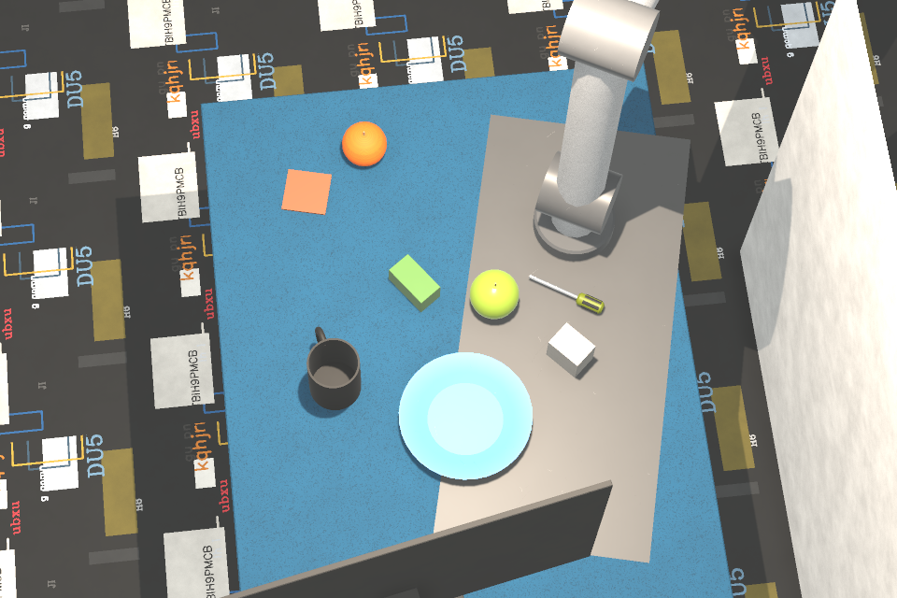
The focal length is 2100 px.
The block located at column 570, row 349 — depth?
10.3 feet
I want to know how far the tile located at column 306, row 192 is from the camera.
10.8 feet
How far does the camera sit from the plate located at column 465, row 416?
10.3 feet
